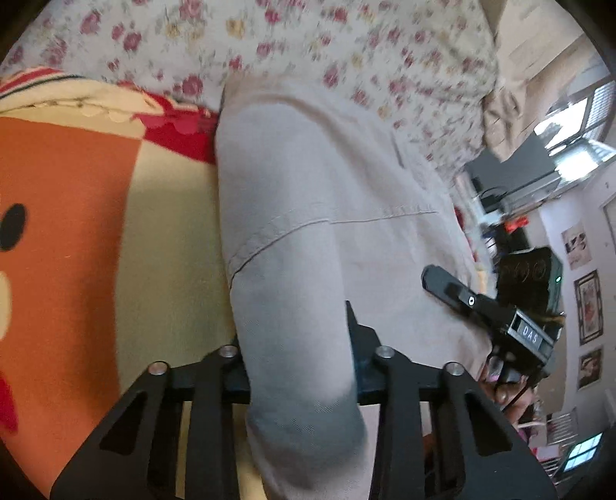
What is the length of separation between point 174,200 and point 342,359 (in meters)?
0.150

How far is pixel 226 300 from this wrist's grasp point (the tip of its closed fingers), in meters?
0.052

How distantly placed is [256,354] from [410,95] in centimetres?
46.6

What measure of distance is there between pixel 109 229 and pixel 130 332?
6.4 cm

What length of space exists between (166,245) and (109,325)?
6.2 centimetres

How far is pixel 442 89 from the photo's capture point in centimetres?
35.0

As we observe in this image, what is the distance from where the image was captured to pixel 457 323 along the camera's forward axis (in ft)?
0.502

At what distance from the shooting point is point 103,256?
10.0 cm

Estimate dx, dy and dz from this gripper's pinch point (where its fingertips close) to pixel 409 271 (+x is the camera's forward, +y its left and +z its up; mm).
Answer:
(23, -73, 21)

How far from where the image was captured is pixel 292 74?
22.3 cm

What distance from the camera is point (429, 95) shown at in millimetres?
359

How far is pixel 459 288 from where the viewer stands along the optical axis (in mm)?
140

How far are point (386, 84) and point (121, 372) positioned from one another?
458 mm

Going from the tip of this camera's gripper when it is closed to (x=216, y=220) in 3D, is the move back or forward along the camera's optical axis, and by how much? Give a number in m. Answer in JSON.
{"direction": "forward", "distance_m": 0.034}

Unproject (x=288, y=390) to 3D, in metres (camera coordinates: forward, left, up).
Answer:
(0.068, 0.005, -0.045)

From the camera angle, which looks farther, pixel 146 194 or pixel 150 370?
pixel 146 194

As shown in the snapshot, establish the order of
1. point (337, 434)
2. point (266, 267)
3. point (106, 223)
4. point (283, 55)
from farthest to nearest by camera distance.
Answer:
point (283, 55) → point (106, 223) → point (266, 267) → point (337, 434)

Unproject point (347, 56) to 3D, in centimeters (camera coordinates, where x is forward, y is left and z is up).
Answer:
(23.8, -5.8, 26.6)

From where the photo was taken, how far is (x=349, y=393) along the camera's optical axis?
2.70 inches

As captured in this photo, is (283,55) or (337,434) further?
(283,55)

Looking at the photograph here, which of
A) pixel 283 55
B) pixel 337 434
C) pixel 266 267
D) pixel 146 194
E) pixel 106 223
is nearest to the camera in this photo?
pixel 337 434

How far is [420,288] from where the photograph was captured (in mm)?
152

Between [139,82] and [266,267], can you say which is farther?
[139,82]

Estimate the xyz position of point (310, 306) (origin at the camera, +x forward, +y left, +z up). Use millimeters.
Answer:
(80, -2, -19)

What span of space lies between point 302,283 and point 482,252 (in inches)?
24.23

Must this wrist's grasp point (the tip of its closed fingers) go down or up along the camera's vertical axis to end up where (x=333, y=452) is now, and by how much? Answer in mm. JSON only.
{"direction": "down", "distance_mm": 31}

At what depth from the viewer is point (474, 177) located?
2.140 ft
